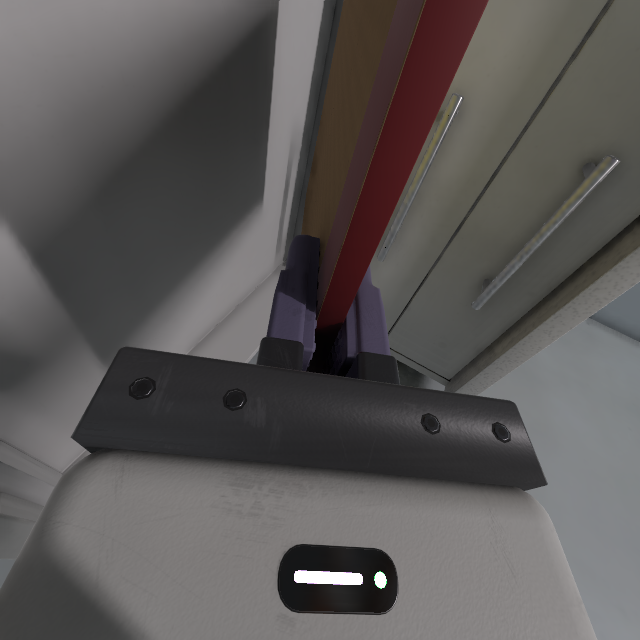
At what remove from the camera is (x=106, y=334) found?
0.288m

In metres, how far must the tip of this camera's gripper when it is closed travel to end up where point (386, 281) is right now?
0.389

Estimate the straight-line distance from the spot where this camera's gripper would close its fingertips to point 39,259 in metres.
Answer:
0.203

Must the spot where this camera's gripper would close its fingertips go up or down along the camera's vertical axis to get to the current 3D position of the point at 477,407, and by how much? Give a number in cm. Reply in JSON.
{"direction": "down", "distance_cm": 4.0}

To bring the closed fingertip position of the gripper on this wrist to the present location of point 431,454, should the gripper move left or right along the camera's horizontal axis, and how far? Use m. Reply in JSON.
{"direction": "right", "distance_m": 0.023}

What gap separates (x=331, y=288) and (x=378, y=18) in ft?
0.212

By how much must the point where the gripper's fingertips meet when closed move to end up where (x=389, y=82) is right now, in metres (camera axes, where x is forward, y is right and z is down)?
(-0.079, 0.011, -0.021)

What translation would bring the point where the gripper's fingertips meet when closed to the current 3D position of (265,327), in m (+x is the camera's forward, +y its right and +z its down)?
(0.378, -0.092, 0.032)

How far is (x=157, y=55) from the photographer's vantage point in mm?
205

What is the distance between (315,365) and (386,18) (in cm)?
9.5

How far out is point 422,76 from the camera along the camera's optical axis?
4.6 centimetres

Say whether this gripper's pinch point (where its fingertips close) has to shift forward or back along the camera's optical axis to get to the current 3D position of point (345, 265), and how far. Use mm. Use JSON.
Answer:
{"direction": "back", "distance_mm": 55}

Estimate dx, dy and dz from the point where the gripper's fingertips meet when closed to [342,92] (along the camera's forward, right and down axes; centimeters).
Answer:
(-0.2, 0.9, -7.8)

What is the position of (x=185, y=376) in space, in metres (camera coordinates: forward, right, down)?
(0.062, -0.028, 0.012)

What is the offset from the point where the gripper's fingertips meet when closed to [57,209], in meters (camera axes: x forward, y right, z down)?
(0.067, -0.172, -0.053)

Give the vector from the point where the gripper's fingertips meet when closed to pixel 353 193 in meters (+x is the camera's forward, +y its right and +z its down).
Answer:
(-0.064, 0.007, -0.009)

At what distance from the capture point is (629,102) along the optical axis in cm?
26.4

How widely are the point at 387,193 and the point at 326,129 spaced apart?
6.42 inches

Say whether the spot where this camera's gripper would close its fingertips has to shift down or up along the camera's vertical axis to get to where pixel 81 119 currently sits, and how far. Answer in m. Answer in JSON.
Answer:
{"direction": "up", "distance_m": 0.103}

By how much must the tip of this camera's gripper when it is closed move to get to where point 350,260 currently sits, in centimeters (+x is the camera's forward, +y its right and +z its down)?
(-5.6, 0.7, 0.5)
